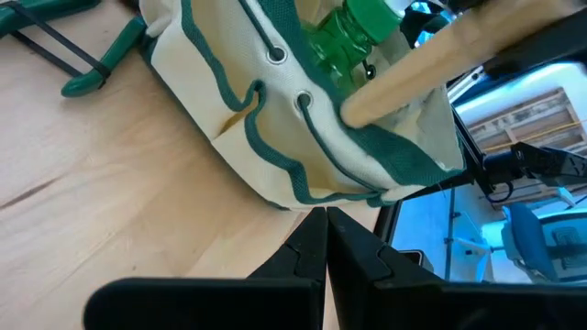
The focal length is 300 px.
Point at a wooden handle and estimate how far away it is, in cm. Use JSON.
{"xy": [496, 24], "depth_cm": 7.9}
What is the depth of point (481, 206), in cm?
306.8
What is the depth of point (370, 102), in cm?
12.9
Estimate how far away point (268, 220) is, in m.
0.241
